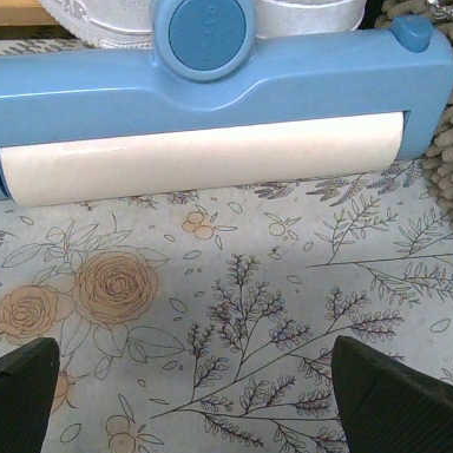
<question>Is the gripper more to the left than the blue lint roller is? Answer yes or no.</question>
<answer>Yes.</answer>
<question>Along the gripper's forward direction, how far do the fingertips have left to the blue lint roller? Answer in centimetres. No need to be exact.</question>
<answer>Roughly 10 cm.</answer>
